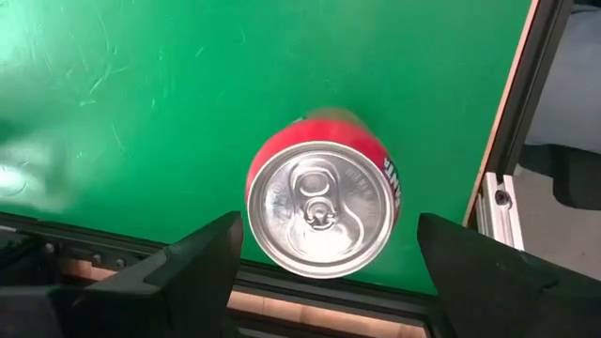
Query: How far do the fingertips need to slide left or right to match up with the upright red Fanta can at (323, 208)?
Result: Laterally, the upright red Fanta can at (323, 208) lies away from the gripper tips by 0.3 centimeters to the left.
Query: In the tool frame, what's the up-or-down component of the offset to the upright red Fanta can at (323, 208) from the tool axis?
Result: Viewed through the wrist-mounted camera, the upright red Fanta can at (323, 208) is displaced vertically from the gripper's boresight by 0.4 centimeters up.
